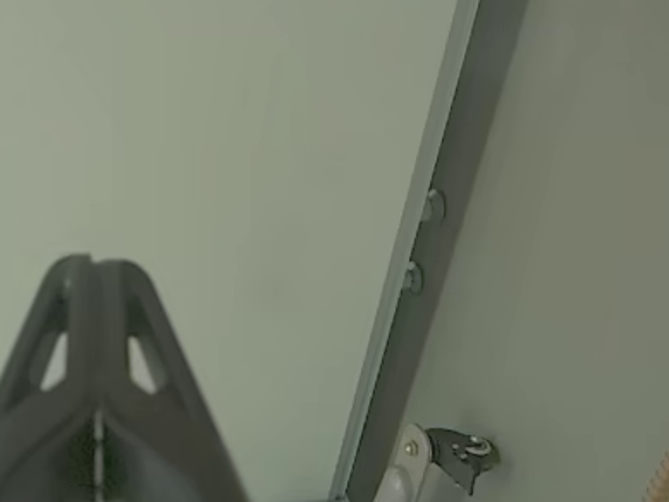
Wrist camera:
<question>Estimate the distance between the camera and the spot at pixel column 250, row 334. Use cm.</question>
<answer>91.7 cm</answer>
<question>Estimate the distance between the camera and the spot at pixel column 515, row 21. Use cm.</question>
<answer>84.7 cm</answer>
<question>Estimate the distance between the camera and the spot at pixel column 169, row 145. Use cm.</question>
<answer>76.1 cm</answer>
